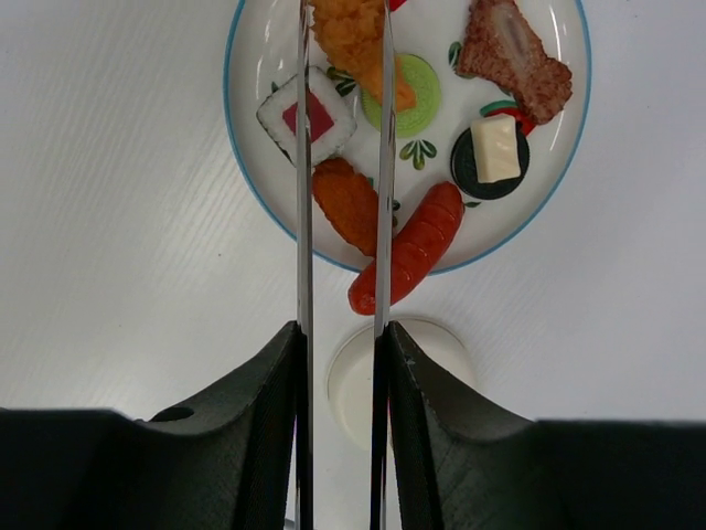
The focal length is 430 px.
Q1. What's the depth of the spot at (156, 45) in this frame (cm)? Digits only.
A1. 23.2

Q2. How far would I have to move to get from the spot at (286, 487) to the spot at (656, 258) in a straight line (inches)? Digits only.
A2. 12.3

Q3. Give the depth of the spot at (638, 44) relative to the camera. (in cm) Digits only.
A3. 25.8

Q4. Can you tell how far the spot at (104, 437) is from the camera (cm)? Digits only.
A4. 3.7

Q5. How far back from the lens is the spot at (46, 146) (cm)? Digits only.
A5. 24.2

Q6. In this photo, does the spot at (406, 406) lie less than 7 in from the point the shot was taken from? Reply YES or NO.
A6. YES

